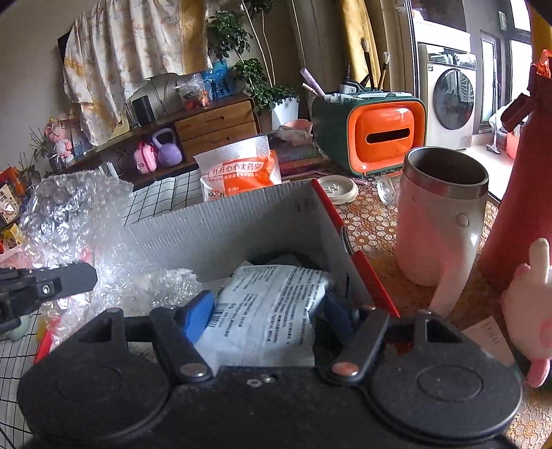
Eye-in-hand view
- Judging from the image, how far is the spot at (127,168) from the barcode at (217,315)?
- 196.5 cm.
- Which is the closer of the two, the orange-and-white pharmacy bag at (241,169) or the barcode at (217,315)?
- The barcode.
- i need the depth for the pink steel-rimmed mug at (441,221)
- 16.6 cm.
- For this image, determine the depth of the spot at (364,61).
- 111.8 cm.
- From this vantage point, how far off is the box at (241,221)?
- 26.5 cm.
